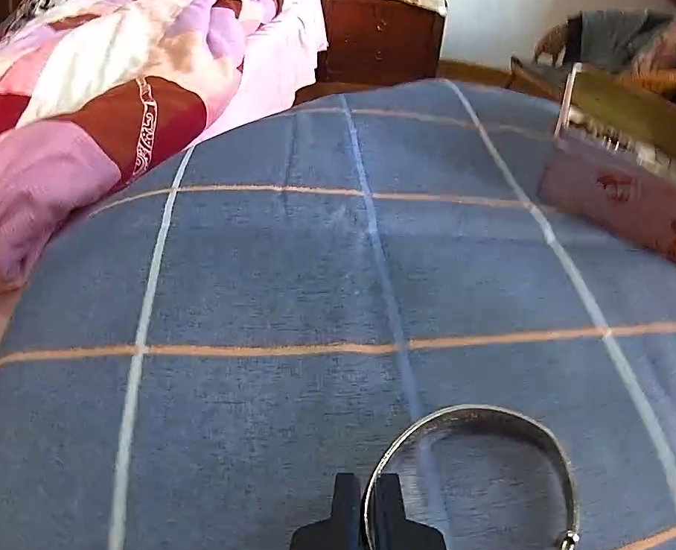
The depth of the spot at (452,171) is 25 centimetres.
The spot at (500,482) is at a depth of 12 centimetres.
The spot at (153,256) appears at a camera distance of 18 centimetres.
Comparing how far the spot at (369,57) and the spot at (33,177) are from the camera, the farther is the spot at (369,57).
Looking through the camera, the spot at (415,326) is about 17 centimetres away.
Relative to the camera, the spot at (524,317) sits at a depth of 17 centimetres.
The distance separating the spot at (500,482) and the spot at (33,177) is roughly 45 centimetres.
